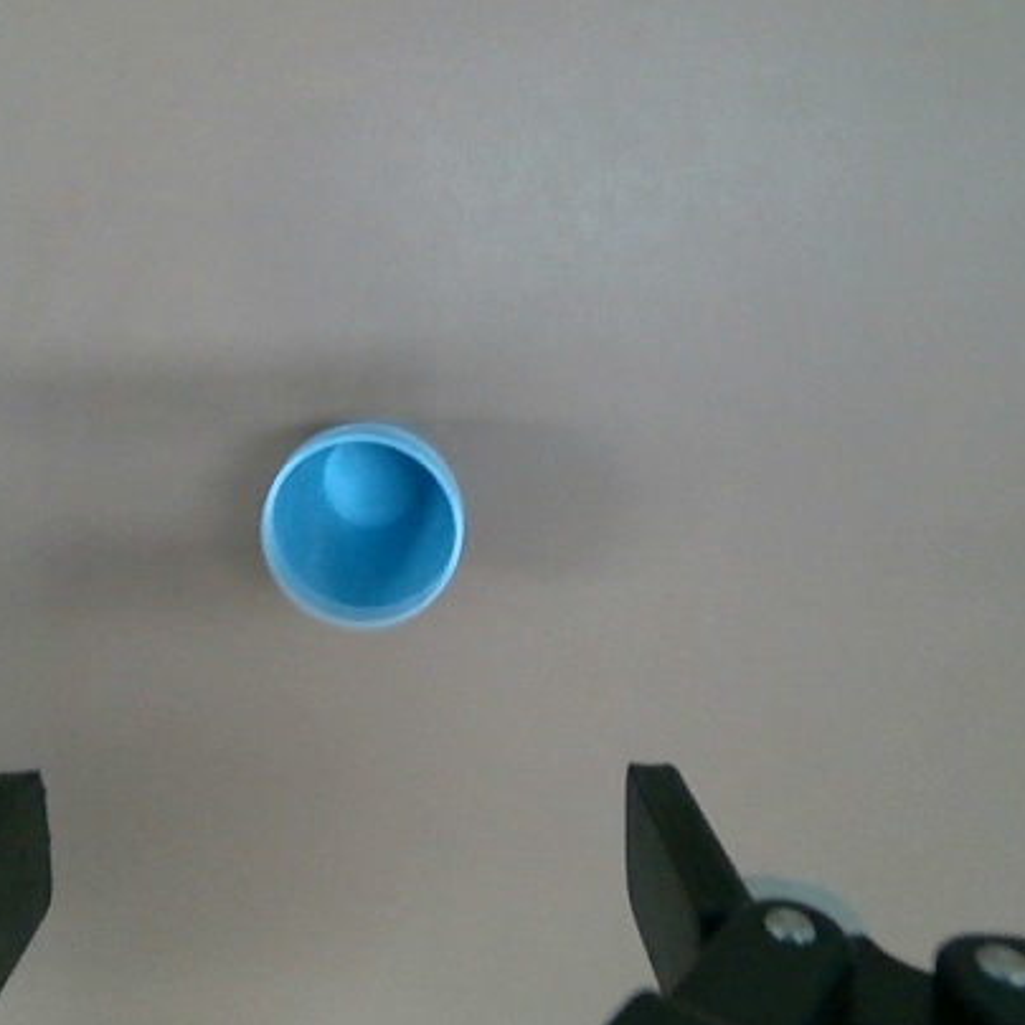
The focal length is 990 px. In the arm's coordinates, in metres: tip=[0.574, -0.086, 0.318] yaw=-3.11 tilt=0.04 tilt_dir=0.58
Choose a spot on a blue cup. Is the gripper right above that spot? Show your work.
Blue cup: pixel (364, 501)
Going straight down, the gripper lands at: (393, 466)
Offset right in the picture ≈ -0.015 m
Offset up in the picture ≈ -0.017 m
Picture right, in the arm's axes = (cos(yaw), sin(yaw)) = (cos(-3.11), sin(-3.11)) = (-1.000, -0.032)
Picture up, in the arm's axes = (-sin(yaw), cos(yaw)) = (0.032, -1.000)
Move = offset right × picture right + offset up × picture up = -0.015 × (-1.000, -0.032) + (-0.017) × (0.032, -1.000) = (0.014, 0.017) m
New position = tip + move = (0.574, -0.086) + (0.014, 0.017) = (0.588, -0.069) m
Distance to move = √(0.014² + 0.017²) = 0.022 m
Lined up (within 0.02 m)? 0.022 ≥ 0.02, so no
